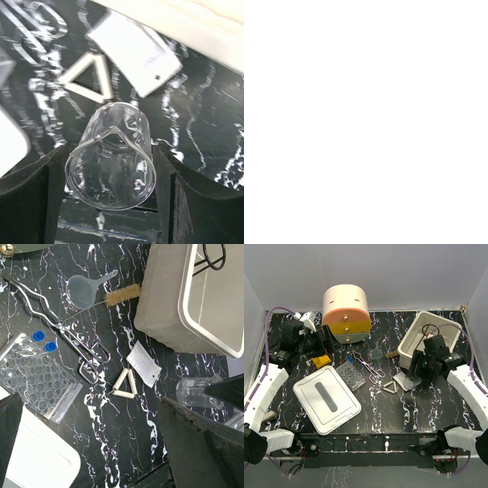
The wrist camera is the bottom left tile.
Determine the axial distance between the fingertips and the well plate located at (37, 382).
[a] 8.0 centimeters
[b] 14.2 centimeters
b
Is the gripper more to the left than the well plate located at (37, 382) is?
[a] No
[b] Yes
a
